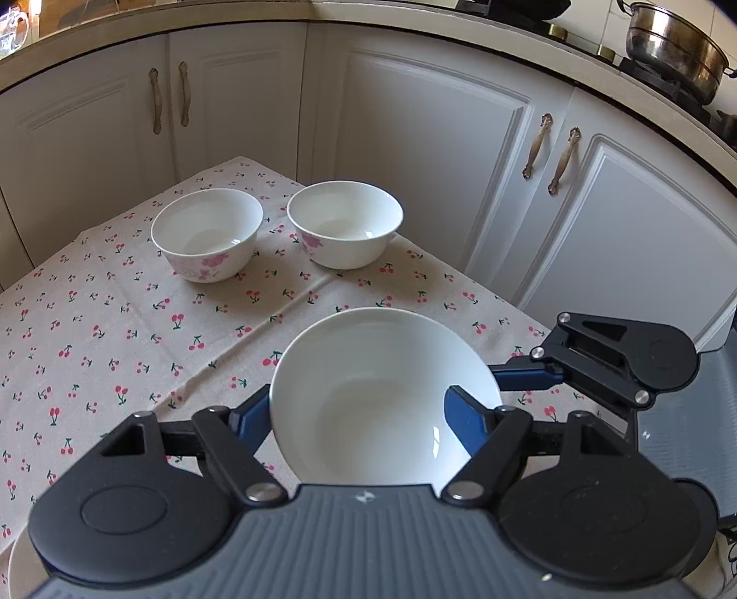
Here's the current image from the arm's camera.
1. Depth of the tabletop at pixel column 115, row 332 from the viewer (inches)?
I'd say 10 inches.
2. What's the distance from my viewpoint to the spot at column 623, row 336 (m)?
Somewhere near 0.14 meters.
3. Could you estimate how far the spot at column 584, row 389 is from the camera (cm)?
That's 14 centimeters.
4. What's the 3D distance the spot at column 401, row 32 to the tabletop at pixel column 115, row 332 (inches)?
~28 inches
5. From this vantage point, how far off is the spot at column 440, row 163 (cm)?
I'd estimate 69 centimeters.
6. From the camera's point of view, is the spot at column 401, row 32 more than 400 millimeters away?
Yes.
